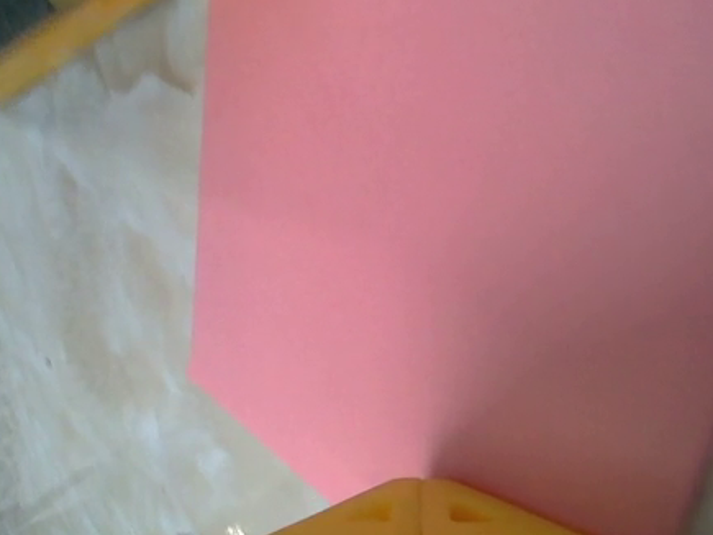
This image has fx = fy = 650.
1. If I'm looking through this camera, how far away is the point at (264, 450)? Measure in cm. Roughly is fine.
12 cm
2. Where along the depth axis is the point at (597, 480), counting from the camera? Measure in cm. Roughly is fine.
7 cm
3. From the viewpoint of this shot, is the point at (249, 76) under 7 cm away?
Nope
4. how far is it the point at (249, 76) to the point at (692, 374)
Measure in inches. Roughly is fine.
3 in
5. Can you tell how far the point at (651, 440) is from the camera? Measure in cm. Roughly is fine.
7 cm
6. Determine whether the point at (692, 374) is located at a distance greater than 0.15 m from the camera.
Nope
